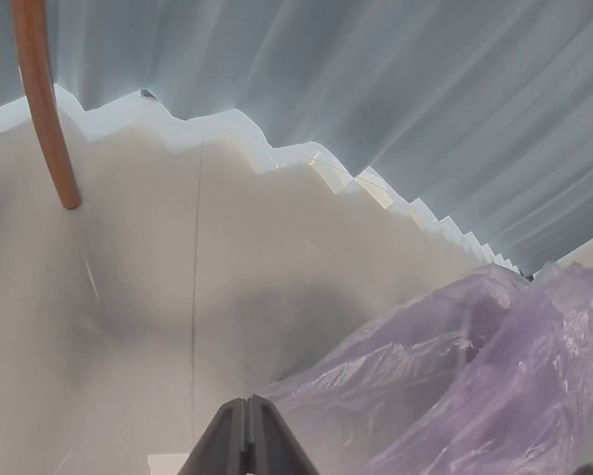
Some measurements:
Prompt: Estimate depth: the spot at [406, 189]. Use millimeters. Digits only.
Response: 684

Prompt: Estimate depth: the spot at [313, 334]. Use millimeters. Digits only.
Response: 349

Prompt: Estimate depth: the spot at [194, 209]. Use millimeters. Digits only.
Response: 356

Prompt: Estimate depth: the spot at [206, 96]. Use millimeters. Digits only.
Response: 398

